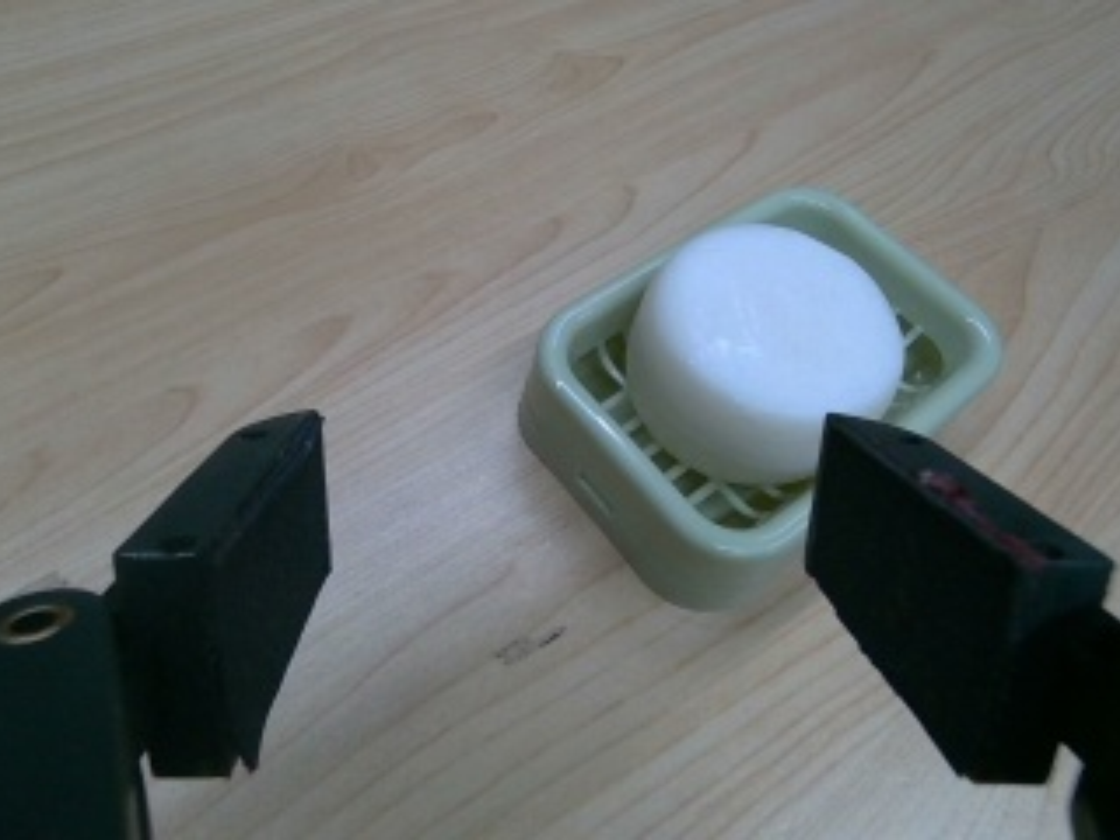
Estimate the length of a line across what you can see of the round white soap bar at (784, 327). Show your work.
True size ≈ 6.9 cm
Opposite edges: (665, 447), (853, 259)
Size in the image = √((853 − 665)² + (447 − 259)²) = 266 px
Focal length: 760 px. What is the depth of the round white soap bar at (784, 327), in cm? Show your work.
Depth = focal length × true size / size in the image = 760 × 6.9 / 266 = 19.7 cm
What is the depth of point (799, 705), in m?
0.189
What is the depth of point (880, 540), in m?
0.084
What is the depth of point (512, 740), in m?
0.180
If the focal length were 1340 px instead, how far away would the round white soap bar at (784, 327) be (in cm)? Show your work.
Depth = focal length × true size / size in the image = 1340 × 6.9 / 266 = 34.8 cm
